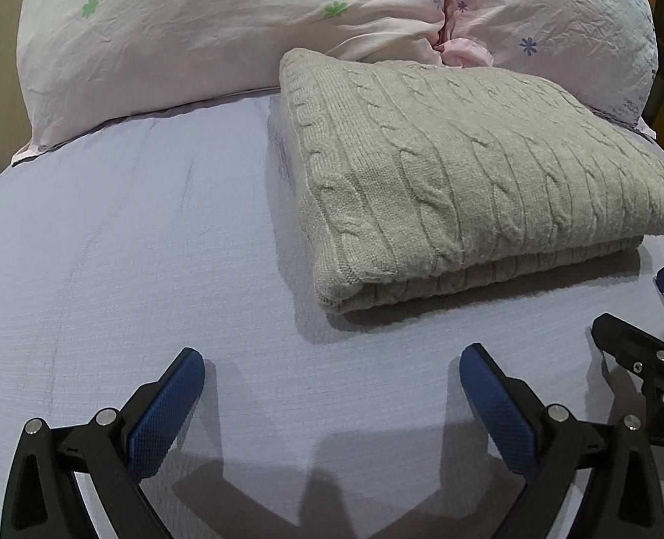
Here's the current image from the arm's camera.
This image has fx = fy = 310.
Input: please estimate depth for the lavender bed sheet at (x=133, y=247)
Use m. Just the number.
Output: 0.142
